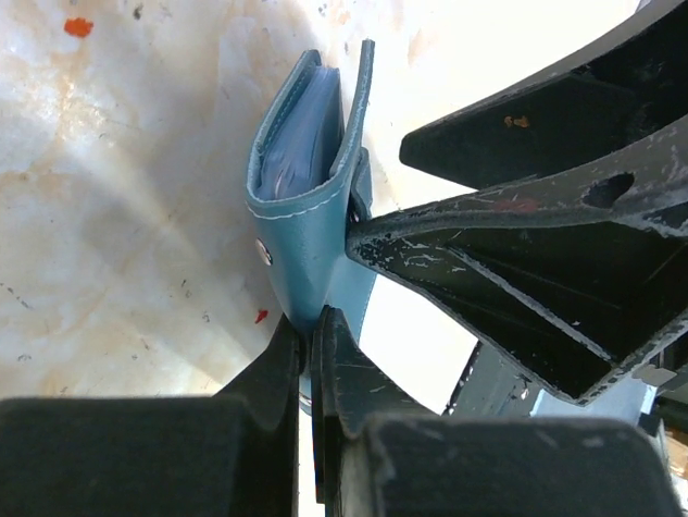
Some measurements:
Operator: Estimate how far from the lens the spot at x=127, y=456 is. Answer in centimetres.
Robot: 3.1
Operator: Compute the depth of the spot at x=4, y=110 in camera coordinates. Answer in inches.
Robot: 4.3
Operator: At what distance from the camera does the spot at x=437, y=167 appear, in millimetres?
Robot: 180
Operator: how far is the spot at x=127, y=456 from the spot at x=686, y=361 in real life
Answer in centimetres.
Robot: 12.7
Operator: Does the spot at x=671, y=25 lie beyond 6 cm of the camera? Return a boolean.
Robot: true
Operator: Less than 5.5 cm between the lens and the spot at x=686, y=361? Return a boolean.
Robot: false
